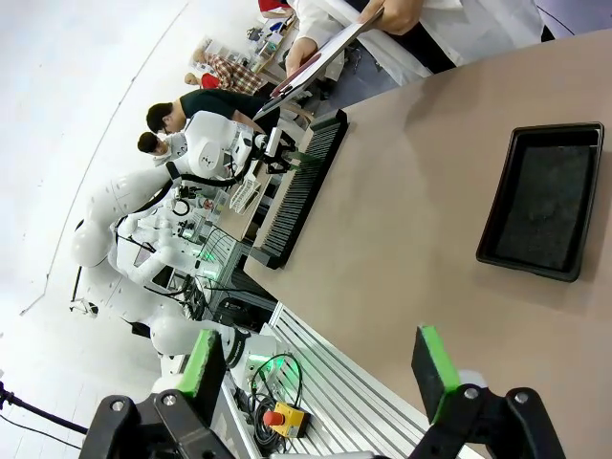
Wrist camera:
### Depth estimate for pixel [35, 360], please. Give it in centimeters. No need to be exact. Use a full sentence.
Pixel [35, 360] lies at roughly 290 cm from the camera.

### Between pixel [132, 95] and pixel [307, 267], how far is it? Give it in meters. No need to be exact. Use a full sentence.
The distance of pixel [307, 267] from pixel [132, 95] is about 4.97 m.

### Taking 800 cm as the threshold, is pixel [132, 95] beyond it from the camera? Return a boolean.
False

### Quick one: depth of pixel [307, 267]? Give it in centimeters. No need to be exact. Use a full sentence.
Along the camera's viewing axis, pixel [307, 267] is 80 cm out.

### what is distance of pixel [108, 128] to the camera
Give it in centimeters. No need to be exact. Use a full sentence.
Along the camera's viewing axis, pixel [108, 128] is 437 cm out.

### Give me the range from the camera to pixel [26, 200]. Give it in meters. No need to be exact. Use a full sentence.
From the viewpoint of this photo, pixel [26, 200] is 3.95 m away.

